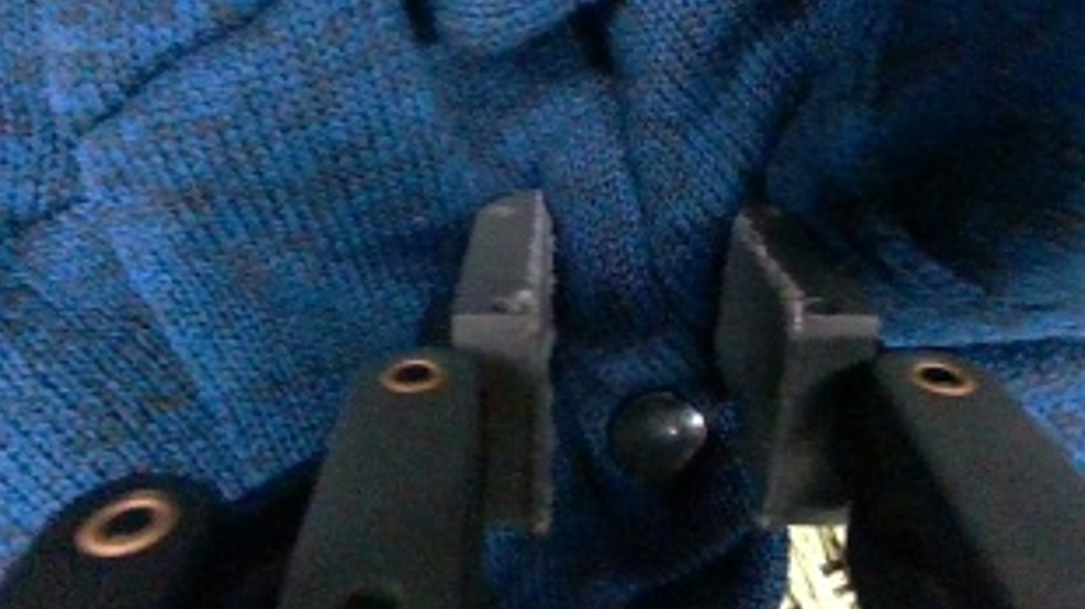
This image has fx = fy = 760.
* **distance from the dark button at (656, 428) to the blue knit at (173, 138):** 72 mm.
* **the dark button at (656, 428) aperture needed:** 13 mm.
